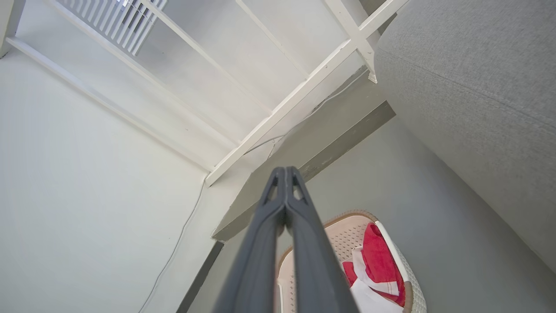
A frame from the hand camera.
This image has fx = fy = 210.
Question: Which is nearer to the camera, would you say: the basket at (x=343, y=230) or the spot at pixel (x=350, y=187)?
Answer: the basket at (x=343, y=230)

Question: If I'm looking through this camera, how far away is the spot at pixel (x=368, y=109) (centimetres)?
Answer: 70.4 cm

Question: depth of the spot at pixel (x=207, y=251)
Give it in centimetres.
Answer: 100.5 cm

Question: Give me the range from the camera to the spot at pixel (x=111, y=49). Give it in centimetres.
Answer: 67.4 cm

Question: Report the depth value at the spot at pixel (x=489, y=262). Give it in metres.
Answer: 0.340 m

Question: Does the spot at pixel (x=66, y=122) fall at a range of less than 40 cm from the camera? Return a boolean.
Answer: false

